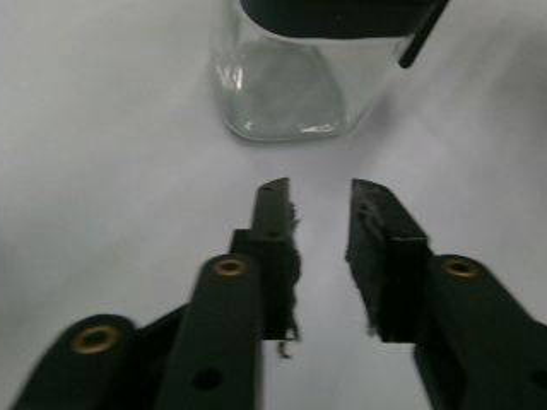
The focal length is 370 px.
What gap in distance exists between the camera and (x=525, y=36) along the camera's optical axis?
11.00 inches

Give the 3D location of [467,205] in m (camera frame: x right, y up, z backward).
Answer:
(0.102, 0.000, -0.192)

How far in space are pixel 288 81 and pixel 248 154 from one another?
0.054 metres

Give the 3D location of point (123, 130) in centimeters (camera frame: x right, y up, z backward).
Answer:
(-6.8, 3.4, -17.1)

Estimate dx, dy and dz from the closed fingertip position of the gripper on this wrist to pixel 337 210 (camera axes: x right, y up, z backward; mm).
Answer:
(17, -1, -63)

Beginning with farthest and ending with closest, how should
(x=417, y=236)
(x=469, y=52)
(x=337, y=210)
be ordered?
(x=469, y=52) → (x=337, y=210) → (x=417, y=236)

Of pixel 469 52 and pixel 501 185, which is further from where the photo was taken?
pixel 469 52

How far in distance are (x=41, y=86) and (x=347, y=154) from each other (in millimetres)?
150

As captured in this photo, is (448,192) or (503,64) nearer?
(448,192)

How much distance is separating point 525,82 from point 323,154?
6.90 inches

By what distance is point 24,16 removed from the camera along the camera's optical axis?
0.625 ft

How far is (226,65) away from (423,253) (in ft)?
0.536

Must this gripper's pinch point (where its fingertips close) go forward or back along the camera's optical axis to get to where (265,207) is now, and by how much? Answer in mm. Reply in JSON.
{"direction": "back", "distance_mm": 19}

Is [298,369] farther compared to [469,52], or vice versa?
[469,52]

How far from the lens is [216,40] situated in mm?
210

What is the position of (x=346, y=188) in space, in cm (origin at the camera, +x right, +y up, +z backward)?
(3.6, 0.8, -18.1)

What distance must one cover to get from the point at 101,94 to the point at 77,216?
6.4 cm

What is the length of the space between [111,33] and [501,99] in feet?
0.787

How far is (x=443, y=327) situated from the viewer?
0.061 metres

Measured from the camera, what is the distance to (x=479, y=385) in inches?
1.87

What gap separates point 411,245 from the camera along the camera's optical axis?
75mm

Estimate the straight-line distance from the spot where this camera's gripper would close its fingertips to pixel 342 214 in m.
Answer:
0.066

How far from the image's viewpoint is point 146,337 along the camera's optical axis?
6.6cm

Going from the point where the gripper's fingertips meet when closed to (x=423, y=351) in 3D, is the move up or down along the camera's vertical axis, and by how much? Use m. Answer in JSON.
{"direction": "down", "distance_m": 0.027}

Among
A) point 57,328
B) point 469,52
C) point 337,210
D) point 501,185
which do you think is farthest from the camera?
point 469,52

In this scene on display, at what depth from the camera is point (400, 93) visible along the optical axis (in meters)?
0.221

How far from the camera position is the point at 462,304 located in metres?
0.061
